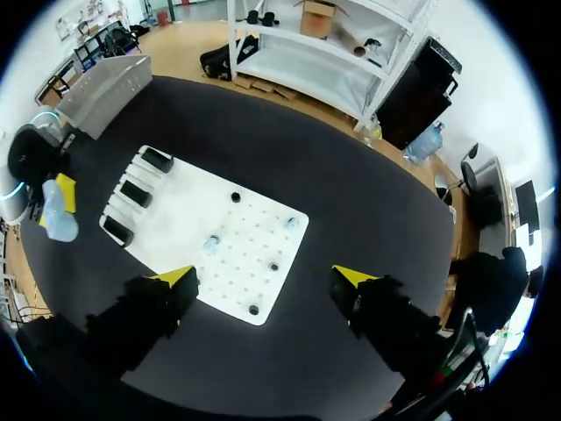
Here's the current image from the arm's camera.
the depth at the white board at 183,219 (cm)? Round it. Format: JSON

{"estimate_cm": 23}

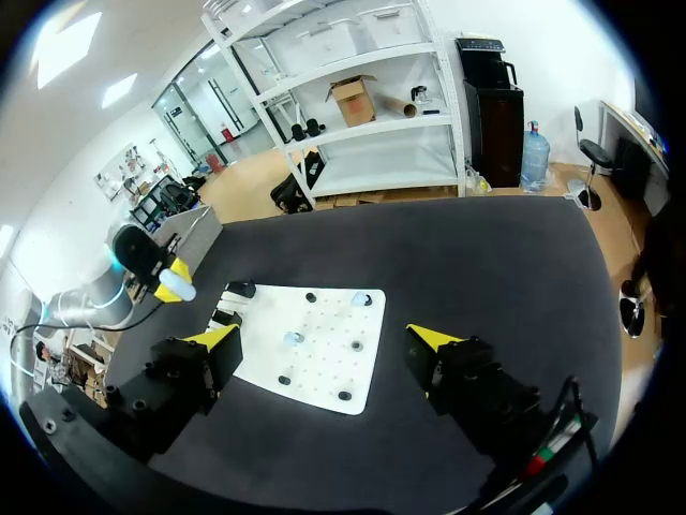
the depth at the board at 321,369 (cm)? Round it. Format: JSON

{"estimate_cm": 24}

